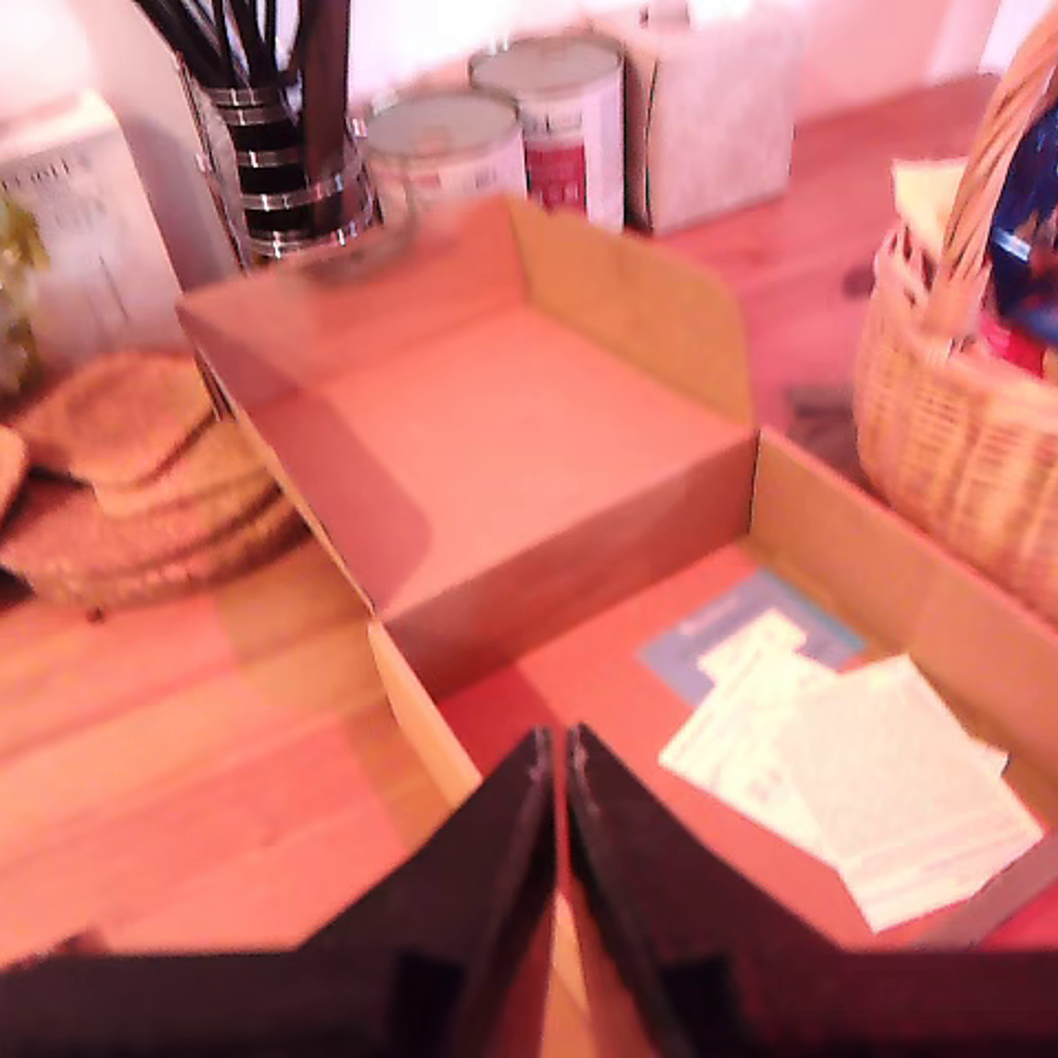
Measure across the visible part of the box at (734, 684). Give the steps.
True span ≈ 42.9 cm
Endpoints: (303, 268), (988, 929)
Span in the image = √((988 - 303)² + (929 - 268)²) = 952 px
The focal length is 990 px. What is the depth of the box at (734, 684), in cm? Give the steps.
Distance from the camera = focal length · true span / span in the image = 990 · 42.9 / 952 = 44.6 cm
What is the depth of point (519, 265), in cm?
56.7
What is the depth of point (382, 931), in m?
0.082
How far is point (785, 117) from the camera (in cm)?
68.9
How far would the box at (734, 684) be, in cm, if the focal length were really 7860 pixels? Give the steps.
Distance from the camera = focal length · true span / span in the image = 7860 · 42.9 / 952 = 354.2 cm
